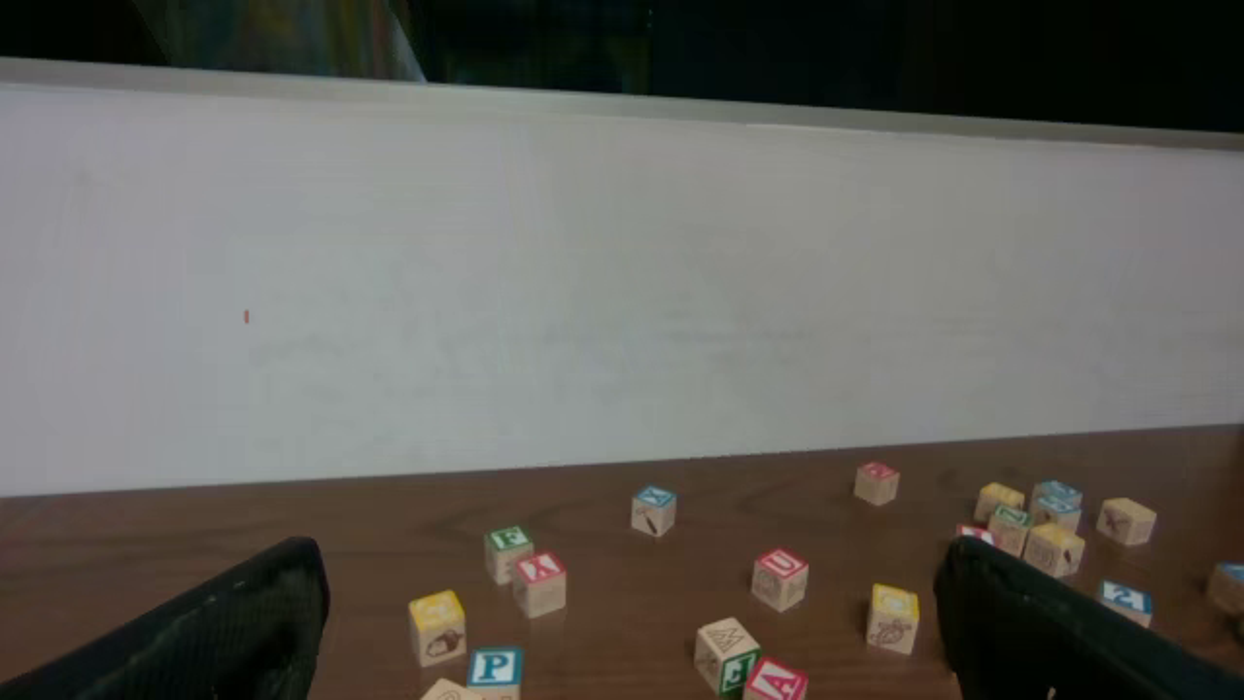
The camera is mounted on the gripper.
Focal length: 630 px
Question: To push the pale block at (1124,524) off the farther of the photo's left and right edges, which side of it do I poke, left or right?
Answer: right

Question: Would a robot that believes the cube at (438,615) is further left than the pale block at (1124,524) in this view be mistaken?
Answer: no

